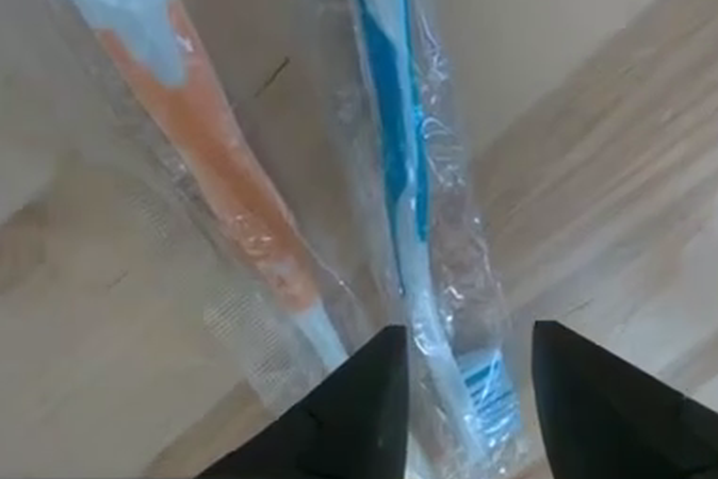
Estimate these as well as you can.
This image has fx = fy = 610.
Taking horizontal pixel position as a number rising toward the right, does the blue wrapped toothbrush at [396, 161] score higher than the orange wrapped toothbrush at [198, 161]? Answer: yes
If I want to set a napkin beside the orange wrapped toothbrush at [198, 161] on the side away from the blue wrapped toothbrush at [396, 161], which side of the orange wrapped toothbrush at [198, 161] is that in the image, left or right? Answer: left
